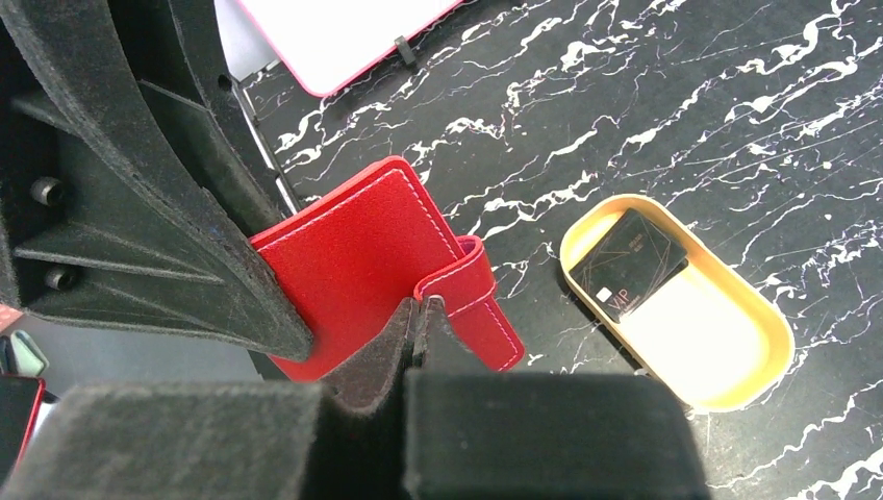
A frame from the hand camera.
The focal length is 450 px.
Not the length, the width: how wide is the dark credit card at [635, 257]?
84 mm.

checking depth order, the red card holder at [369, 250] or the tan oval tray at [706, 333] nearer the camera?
The red card holder.

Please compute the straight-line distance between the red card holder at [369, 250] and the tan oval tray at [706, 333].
356 mm.

